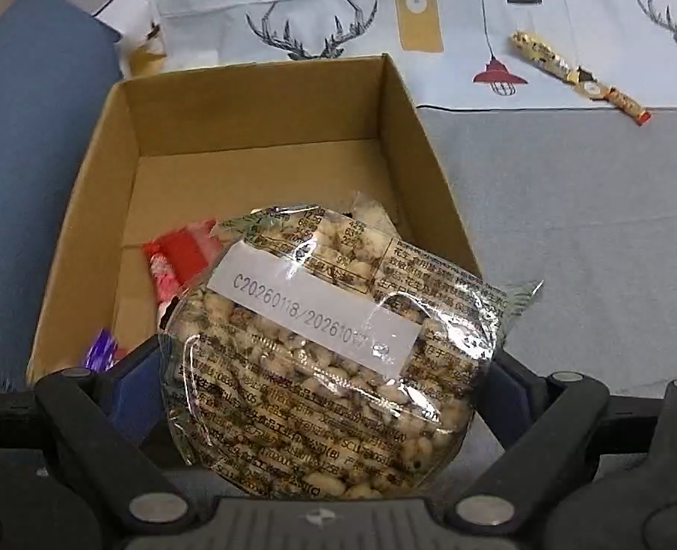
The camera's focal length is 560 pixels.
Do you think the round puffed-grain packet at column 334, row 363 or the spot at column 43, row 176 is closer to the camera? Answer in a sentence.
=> Checking the round puffed-grain packet at column 334, row 363 against the spot at column 43, row 176, the one with less depth is the round puffed-grain packet at column 334, row 363.
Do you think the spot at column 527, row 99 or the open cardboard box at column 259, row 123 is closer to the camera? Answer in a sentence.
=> Checking the spot at column 527, row 99 against the open cardboard box at column 259, row 123, the one with less depth is the open cardboard box at column 259, row 123.
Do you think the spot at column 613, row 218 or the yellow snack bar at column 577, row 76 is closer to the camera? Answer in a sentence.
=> Checking the spot at column 613, row 218 against the yellow snack bar at column 577, row 76, the one with less depth is the spot at column 613, row 218.
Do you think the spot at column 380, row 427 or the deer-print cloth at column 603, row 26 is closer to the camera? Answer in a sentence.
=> Checking the spot at column 380, row 427 against the deer-print cloth at column 603, row 26, the one with less depth is the spot at column 380, row 427.
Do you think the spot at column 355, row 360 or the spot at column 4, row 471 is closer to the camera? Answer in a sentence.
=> Checking the spot at column 355, row 360 against the spot at column 4, row 471, the one with less depth is the spot at column 4, row 471.
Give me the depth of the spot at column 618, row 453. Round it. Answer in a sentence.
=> The estimated depth of the spot at column 618, row 453 from the camera is 4 inches.
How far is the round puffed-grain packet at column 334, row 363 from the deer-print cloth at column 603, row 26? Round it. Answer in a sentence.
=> The actual distance between the round puffed-grain packet at column 334, row 363 and the deer-print cloth at column 603, row 26 is close to 32 inches.
